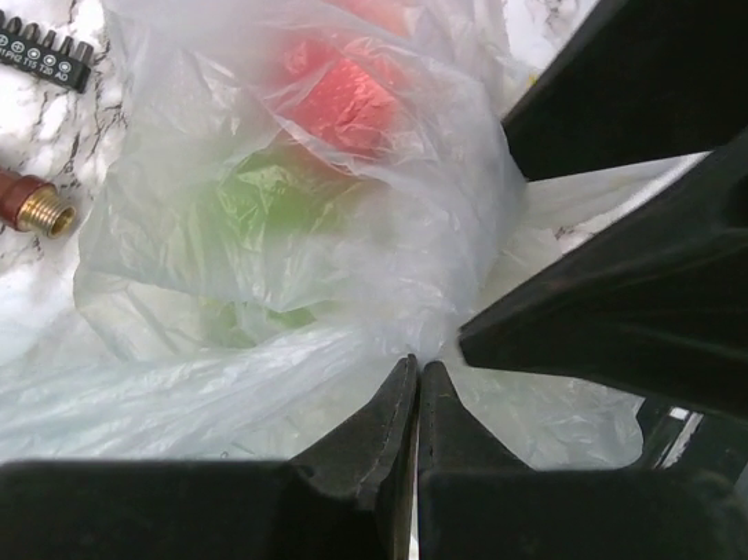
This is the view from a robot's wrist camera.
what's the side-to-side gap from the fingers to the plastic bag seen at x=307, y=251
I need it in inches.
It comes to 1.7 inches left.
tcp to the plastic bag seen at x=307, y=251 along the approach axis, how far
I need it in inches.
Approximately 2.2 inches.
